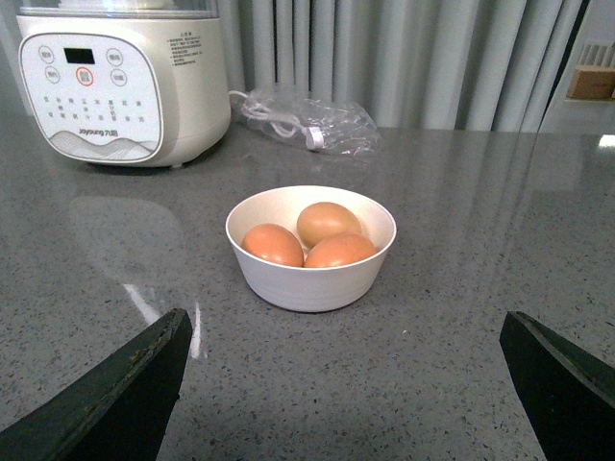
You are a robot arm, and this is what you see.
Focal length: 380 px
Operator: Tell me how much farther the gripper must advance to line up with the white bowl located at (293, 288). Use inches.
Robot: In the pointing direction, the distance still to close between the jaws and the white bowl located at (293, 288) is 4 in.
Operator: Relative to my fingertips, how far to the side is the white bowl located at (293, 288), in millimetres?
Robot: I need to move sideways to line up with the white bowl located at (293, 288), and the move is 17 mm to the left.
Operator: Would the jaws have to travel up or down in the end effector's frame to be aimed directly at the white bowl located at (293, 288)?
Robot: To aim directly at the white bowl located at (293, 288), the end effector must shift, in its own frame, down.
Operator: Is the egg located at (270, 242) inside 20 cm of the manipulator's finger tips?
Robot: Yes
